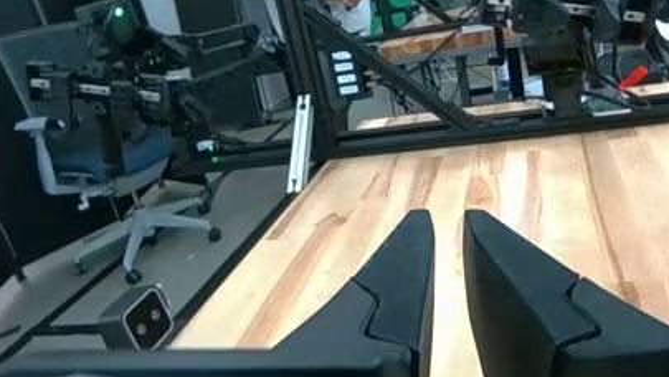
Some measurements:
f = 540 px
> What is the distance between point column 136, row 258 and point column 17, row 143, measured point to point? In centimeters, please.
77 cm.
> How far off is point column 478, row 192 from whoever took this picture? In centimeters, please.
62 cm.
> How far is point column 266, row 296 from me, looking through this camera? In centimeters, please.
54 cm.
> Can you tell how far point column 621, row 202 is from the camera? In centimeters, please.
52 cm.
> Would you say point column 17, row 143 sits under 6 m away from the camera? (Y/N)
Y.
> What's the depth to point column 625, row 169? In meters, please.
0.58 m.
